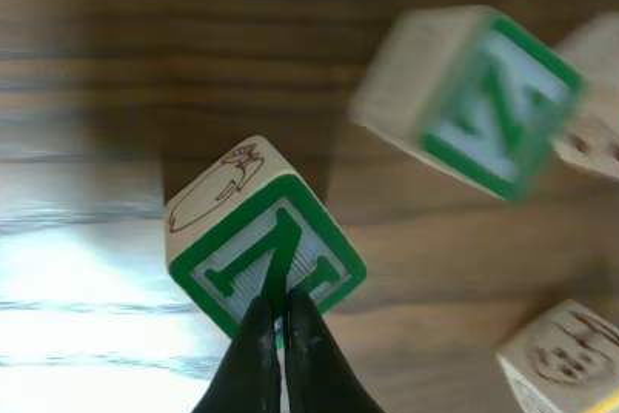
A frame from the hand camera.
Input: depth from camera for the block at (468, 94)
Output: Somewhere near 95 mm.
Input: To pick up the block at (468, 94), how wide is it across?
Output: Somewhere near 42 mm.
